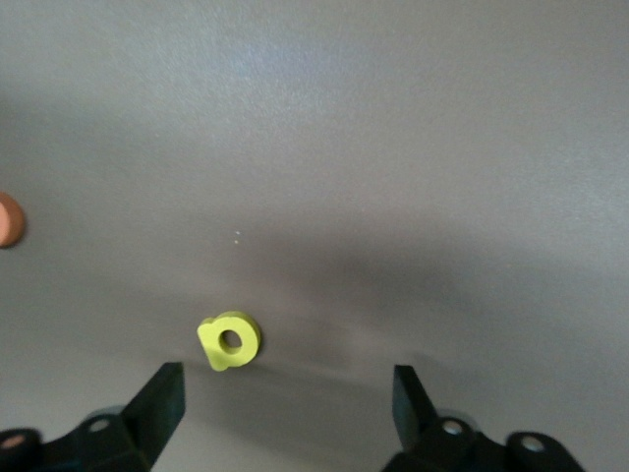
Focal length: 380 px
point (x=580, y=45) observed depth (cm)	15
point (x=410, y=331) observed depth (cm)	18
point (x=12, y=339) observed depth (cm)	18
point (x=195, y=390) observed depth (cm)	18
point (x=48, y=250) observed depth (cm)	17
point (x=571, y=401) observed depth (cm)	18
